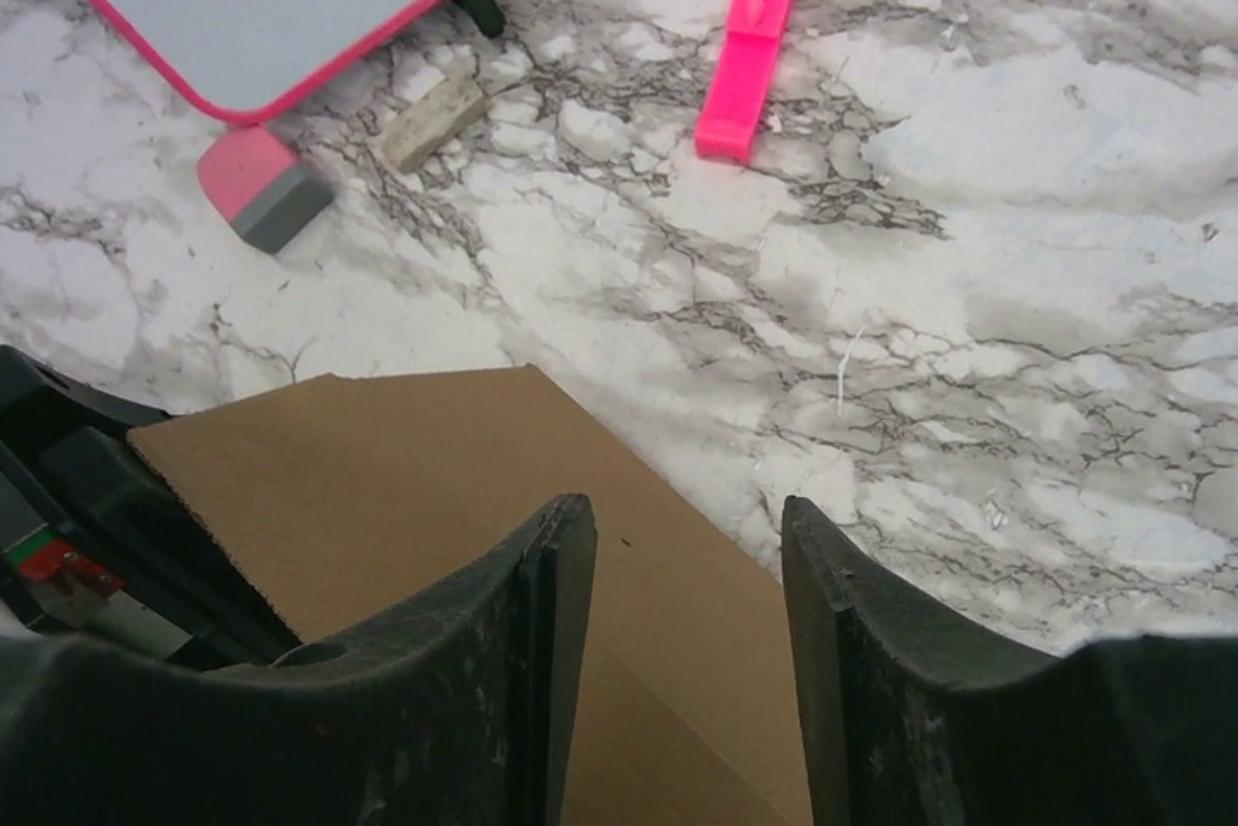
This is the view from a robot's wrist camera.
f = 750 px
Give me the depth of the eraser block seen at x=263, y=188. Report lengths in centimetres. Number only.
33.5
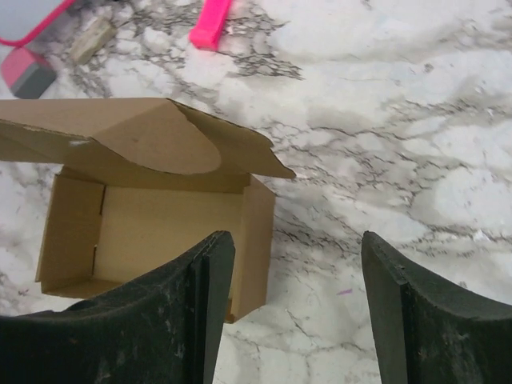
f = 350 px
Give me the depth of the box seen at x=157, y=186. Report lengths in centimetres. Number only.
31.4
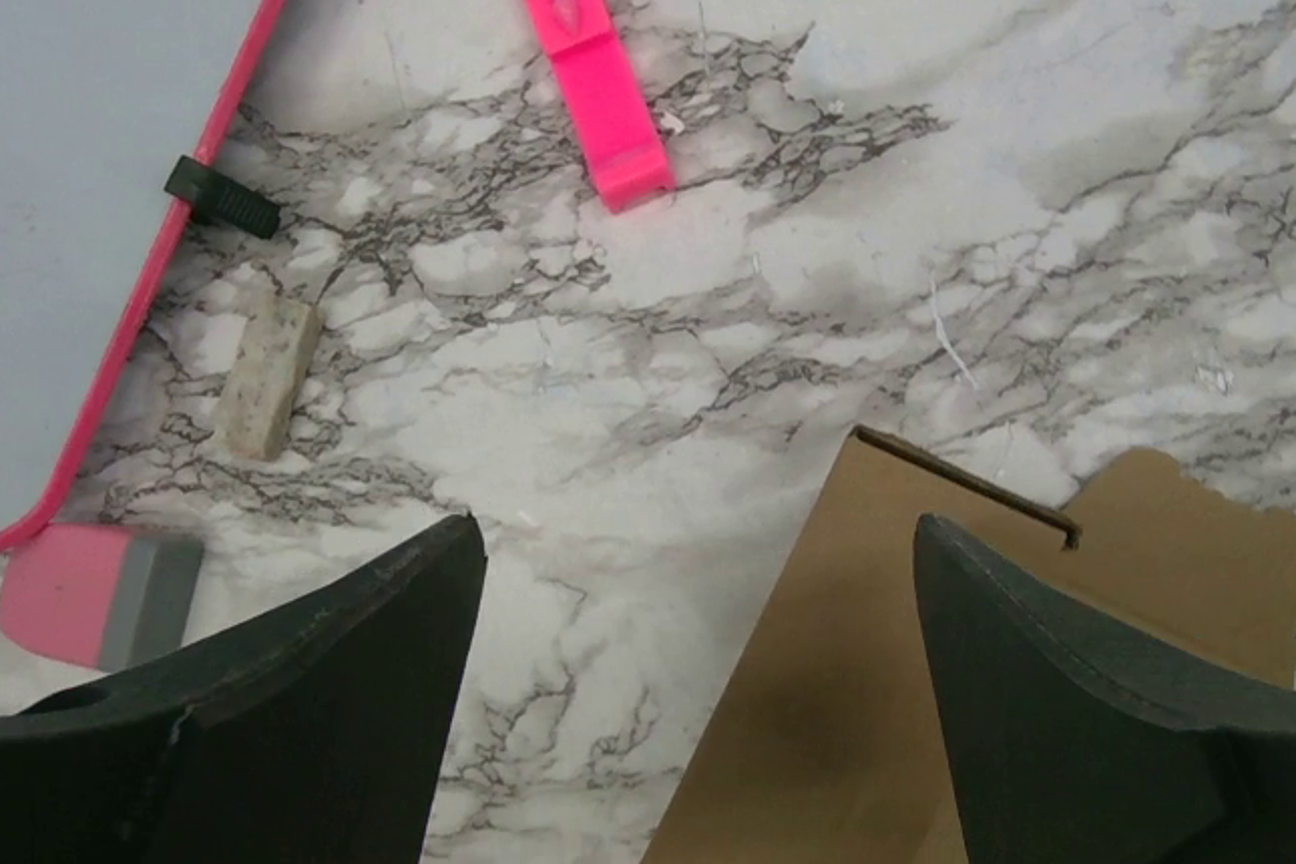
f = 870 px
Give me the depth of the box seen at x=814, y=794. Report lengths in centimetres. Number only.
17.0
